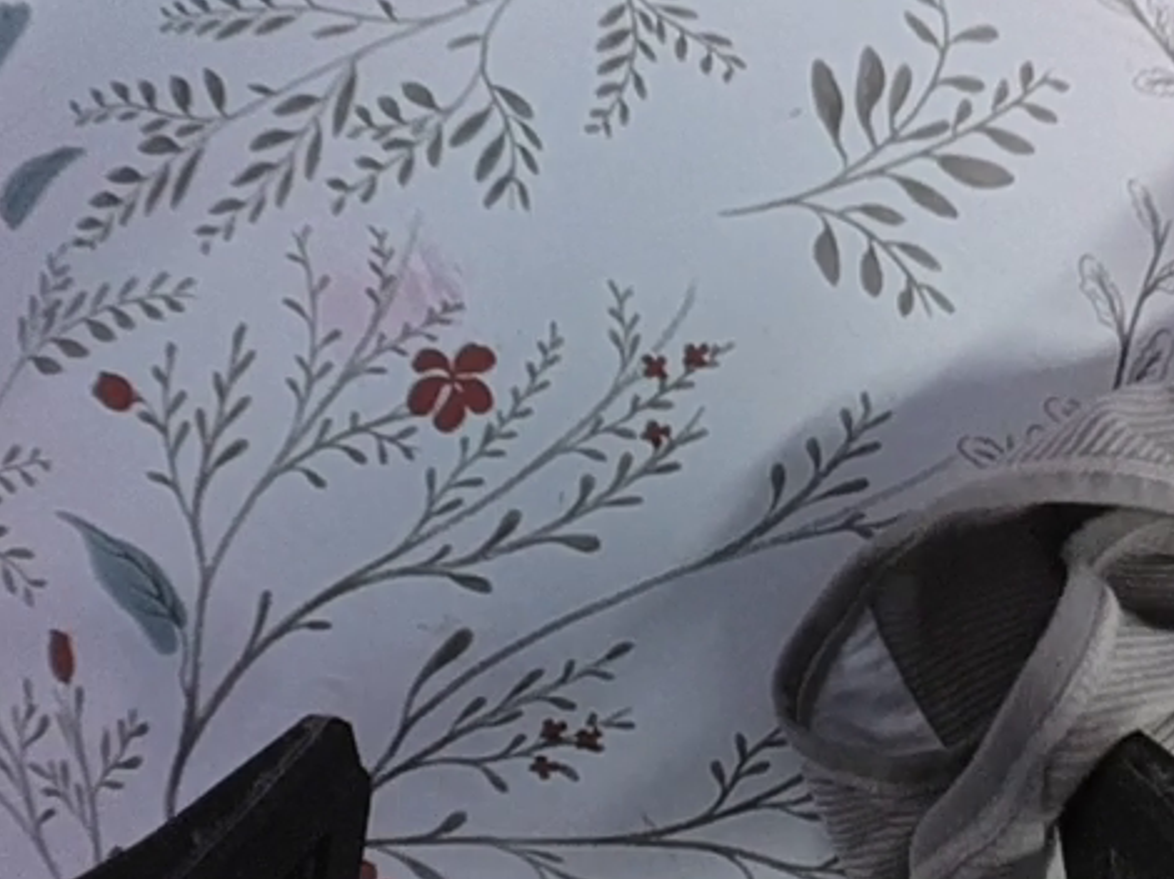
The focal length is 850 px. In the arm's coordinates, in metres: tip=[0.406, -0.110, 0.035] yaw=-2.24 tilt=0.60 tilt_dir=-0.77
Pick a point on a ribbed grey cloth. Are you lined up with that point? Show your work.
Ribbed grey cloth: at (1162, 575)
Spot straight below the gripper: (698, 709)
Offset right in the picture ≈ 0.061 m
Offset up in the picture ≈ 0.021 m
Picture right, in the arm's axes = (cos(yaw), sin(yaw)) = (cos(-2.24), sin(-2.24)) = (-0.620, -0.784)
Picture up, in the arm's axes = (-sin(yaw), cos(yaw)) = (0.784, -0.620)
Move = offset right × picture right + offset up × picture up = 0.061 × (-0.620, -0.784) + 0.021 × (0.784, -0.620) = (-0.021, -0.061) m
Target = tip + move = (0.406, -0.110) + (-0.021, -0.061) = (0.385, -0.171) m
Length of the move = √((-0.021)² + (-0.061)²) = 0.065 m
Lined up (within 0.02 m)? 0.065 ≥ 0.02, so no
